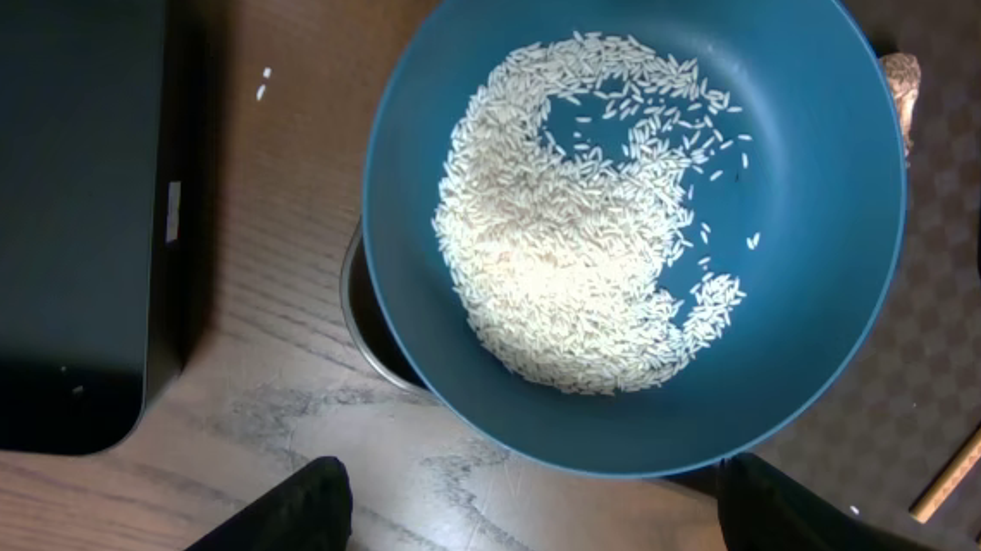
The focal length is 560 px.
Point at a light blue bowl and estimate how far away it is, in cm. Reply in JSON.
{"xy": [766, 28], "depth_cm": 21.7}
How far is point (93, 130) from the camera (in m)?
0.222
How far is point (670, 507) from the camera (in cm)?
28.0
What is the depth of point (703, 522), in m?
0.283
